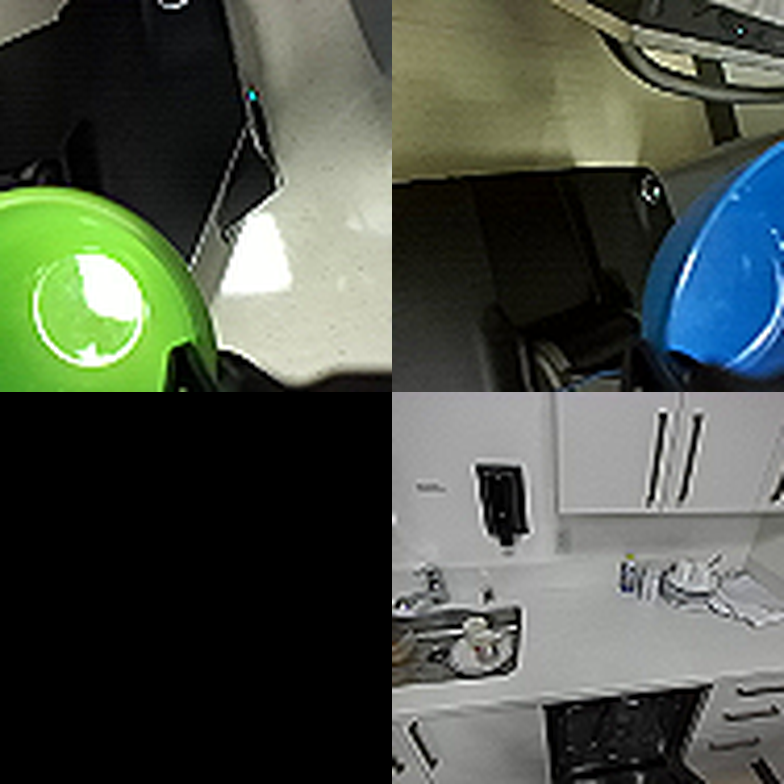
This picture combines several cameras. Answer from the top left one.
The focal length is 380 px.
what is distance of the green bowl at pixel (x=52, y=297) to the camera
179 millimetres

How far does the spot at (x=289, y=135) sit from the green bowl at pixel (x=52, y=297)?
616 millimetres

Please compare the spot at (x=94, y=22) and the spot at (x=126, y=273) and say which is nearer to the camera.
the spot at (x=126, y=273)

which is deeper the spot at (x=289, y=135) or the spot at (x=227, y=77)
the spot at (x=289, y=135)

